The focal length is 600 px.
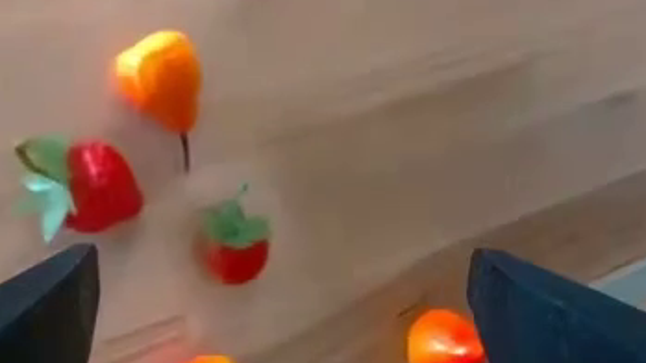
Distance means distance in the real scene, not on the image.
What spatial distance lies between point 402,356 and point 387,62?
0.132 metres

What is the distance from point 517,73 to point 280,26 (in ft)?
0.423

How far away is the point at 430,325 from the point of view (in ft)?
0.873

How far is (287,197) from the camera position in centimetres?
25.3

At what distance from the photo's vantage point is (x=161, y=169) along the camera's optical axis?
229 mm

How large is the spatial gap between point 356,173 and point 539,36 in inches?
5.10

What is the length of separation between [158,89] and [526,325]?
0.493 feet

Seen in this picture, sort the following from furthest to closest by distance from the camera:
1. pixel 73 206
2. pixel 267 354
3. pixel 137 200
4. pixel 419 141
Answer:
1. pixel 419 141
2. pixel 267 354
3. pixel 137 200
4. pixel 73 206

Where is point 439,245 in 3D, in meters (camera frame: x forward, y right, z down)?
(0.288, 0.052, 0.029)

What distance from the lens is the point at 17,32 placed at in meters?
0.205

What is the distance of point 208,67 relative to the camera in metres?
0.239

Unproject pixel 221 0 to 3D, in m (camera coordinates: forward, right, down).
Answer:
(0.243, -0.042, -0.075)

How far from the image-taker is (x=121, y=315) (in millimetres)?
218

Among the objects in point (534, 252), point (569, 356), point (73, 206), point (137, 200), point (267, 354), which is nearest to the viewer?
point (569, 356)

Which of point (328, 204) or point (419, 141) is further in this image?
point (419, 141)

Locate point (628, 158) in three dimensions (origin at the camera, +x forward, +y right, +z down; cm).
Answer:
(34.8, 16.0, -1.3)

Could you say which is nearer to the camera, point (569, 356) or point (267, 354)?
point (569, 356)

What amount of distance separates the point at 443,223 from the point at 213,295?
0.115m

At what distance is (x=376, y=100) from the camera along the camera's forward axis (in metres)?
0.276

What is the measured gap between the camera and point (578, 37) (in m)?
0.337

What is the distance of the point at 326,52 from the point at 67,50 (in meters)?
0.110

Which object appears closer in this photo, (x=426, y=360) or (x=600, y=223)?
(x=426, y=360)

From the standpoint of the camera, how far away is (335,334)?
0.856ft
